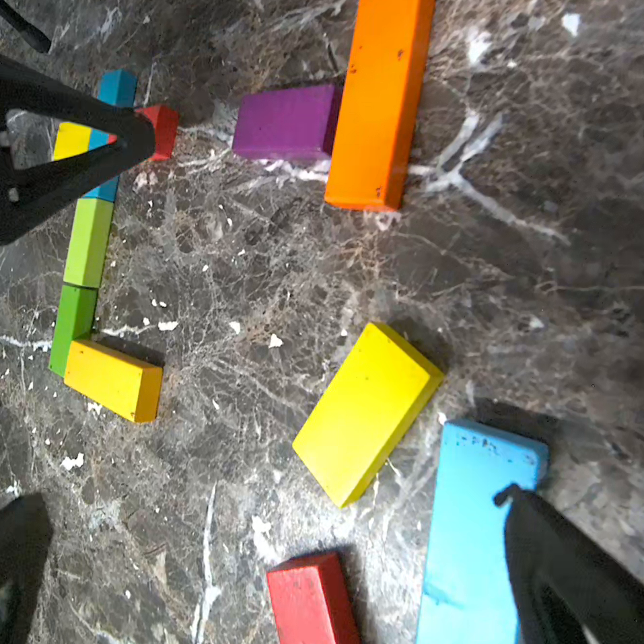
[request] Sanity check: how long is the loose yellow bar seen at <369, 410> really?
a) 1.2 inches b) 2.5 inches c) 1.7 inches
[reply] b
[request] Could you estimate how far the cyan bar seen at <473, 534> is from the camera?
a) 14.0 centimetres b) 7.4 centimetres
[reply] a
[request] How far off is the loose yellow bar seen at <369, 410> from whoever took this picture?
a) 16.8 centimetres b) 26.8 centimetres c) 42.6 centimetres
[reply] a
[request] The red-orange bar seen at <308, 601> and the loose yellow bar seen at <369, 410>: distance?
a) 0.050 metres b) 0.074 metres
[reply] b
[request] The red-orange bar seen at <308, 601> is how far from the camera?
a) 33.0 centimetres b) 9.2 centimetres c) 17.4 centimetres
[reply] c
